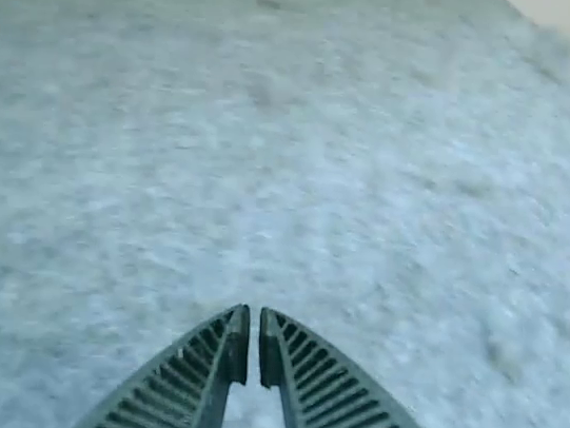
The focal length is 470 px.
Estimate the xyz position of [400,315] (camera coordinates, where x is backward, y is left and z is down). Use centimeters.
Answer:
(-21.3, -5.2, 4.6)

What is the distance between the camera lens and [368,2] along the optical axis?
374mm

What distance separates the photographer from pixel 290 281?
0.684ft

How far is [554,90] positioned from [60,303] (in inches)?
14.41

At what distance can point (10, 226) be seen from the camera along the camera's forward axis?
19.3 cm

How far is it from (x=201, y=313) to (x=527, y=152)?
0.238 metres

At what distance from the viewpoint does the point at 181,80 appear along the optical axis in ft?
0.887

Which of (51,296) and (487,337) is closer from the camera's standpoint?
(51,296)

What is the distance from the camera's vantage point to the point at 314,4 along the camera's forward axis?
35.4 centimetres

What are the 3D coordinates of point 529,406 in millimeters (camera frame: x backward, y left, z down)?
(-202, -105, 83)

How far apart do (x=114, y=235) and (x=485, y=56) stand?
0.310 m

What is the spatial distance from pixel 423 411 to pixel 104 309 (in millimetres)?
132

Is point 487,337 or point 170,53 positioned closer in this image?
point 487,337

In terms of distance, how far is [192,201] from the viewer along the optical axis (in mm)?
222

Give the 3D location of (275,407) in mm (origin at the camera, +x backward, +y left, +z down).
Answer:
(-176, 4, 72)

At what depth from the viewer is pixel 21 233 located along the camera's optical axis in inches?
7.57

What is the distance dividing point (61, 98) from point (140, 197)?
7.3 centimetres

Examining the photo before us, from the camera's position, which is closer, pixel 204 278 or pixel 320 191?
pixel 204 278

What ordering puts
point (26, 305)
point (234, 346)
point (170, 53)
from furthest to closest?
point (170, 53) > point (26, 305) > point (234, 346)

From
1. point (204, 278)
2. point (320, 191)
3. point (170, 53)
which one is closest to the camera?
point (204, 278)

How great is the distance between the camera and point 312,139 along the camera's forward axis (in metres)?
0.267

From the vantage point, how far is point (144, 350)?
0.576ft

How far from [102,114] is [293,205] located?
106 mm
